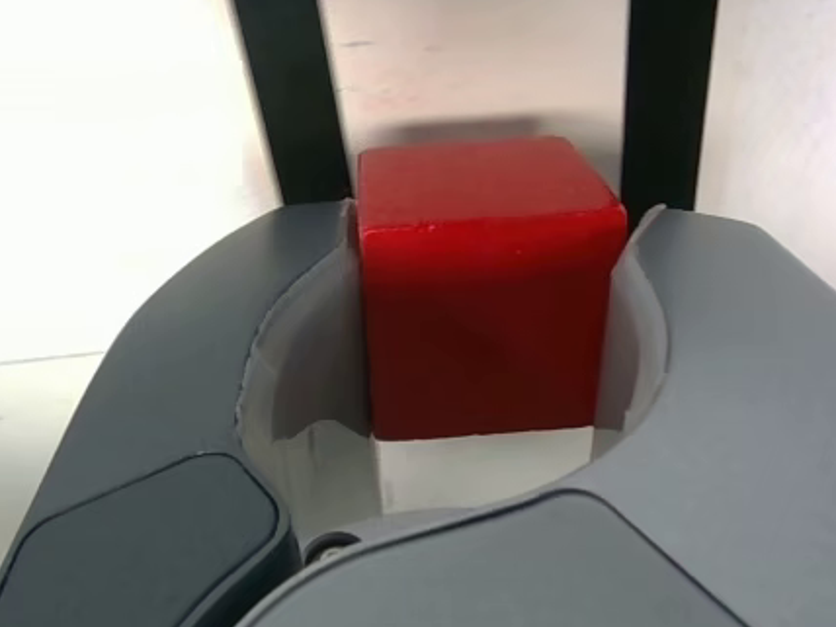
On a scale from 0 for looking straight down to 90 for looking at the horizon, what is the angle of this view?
around 39°
